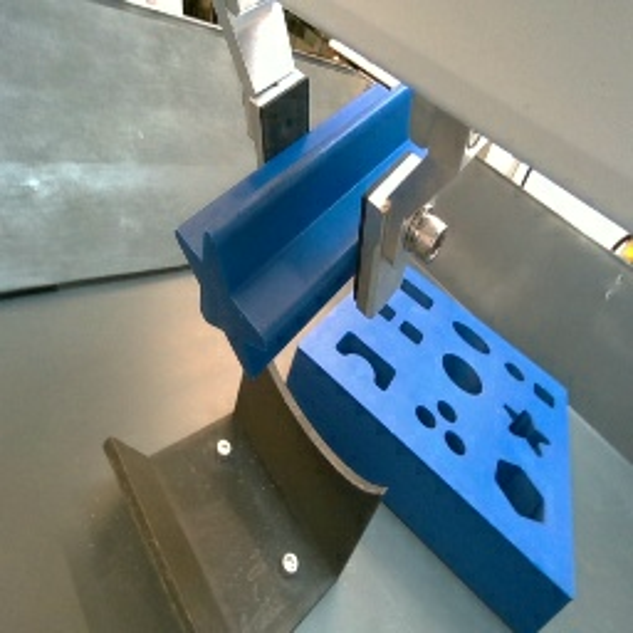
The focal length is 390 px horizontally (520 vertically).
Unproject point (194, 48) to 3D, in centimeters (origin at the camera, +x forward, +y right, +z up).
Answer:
(43.6, -13.1, 22.9)

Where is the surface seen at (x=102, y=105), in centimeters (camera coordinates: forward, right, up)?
(36.0, -19.5, 14.9)

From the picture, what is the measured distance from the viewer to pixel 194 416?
0.971 feet

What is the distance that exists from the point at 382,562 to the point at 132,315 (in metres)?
0.255

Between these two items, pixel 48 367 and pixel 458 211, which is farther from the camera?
pixel 458 211

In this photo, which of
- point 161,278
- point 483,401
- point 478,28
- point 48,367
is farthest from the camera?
point 161,278

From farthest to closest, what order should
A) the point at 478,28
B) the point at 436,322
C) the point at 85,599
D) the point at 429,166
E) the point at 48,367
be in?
the point at 436,322
the point at 48,367
the point at 85,599
the point at 429,166
the point at 478,28

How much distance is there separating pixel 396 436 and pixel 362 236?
7.56 inches

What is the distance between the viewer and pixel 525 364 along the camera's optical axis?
43.0cm

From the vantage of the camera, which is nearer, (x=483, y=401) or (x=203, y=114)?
(x=483, y=401)

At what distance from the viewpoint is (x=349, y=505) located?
23.1cm

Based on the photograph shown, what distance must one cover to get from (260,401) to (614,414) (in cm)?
46.8

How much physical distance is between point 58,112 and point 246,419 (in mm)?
261

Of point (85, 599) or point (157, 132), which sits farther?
point (157, 132)

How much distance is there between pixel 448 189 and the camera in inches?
23.72

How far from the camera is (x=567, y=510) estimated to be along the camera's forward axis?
0.300 metres

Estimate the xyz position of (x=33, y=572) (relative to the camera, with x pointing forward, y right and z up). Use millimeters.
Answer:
(201, -145, -101)

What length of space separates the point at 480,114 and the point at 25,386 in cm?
30.4

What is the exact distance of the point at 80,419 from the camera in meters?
0.262

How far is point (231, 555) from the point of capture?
234mm

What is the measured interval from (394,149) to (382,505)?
0.220m

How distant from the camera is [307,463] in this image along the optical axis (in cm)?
25.2

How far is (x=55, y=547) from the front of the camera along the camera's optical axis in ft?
0.692
